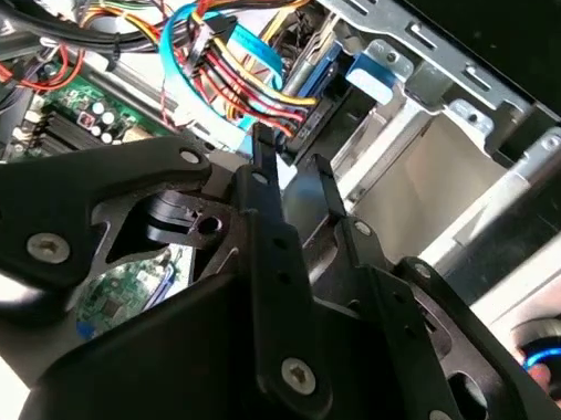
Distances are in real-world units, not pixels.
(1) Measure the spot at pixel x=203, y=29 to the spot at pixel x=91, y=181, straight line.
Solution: About 85 mm, straight-line.
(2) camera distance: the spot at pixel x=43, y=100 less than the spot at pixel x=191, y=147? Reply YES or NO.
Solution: NO
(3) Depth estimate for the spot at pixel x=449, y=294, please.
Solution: About 117 mm.
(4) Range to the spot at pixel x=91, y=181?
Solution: Depth: 85 mm.
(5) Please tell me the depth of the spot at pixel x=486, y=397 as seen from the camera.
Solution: Its depth is about 97 mm.
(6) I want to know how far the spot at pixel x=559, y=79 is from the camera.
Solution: I'd estimate 131 mm.
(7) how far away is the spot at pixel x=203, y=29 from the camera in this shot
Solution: Roughly 148 mm from the viewpoint.
